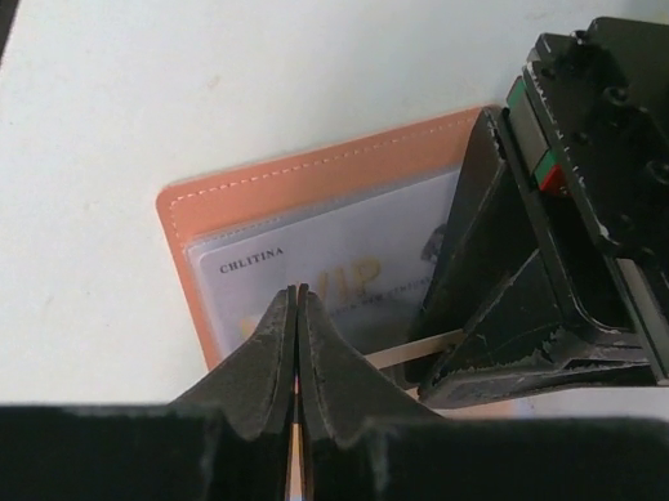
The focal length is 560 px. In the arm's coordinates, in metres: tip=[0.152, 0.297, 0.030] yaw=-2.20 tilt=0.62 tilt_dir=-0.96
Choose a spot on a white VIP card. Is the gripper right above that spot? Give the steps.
White VIP card: pixel (355, 250)
Where the gripper would land: (283, 277)
Offset right in the image ≈ 0.022 m
Offset up in the image ≈ 0.006 m
Image right, in the arm's axes = (cos(yaw), sin(yaw)) = (cos(-2.20), sin(-2.20)) = (-0.589, -0.808)
Image up, in the arm's axes = (-sin(yaw), cos(yaw)) = (0.808, -0.589)
Move = offset right × image right + offset up × image up = 0.022 × (-0.589, -0.808) + 0.006 × (0.808, -0.589) = (-0.008, -0.021) m
Target = tip + move = (0.152, 0.297) + (-0.008, -0.021) = (0.144, 0.276) m
Distance to move = √((-0.008)² + (-0.021)²) = 0.022 m
Lined up (within 0.02 m)? 0.022 ≥ 0.02, so no
